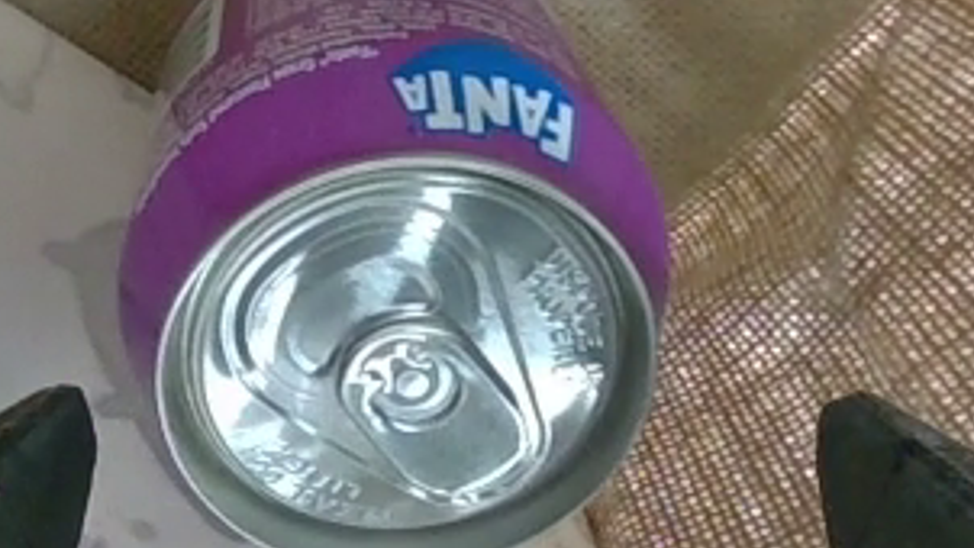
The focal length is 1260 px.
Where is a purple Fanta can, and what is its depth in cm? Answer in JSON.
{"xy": [391, 282], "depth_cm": 12.8}
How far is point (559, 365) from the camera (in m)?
0.136
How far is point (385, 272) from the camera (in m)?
0.127
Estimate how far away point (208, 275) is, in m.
0.127
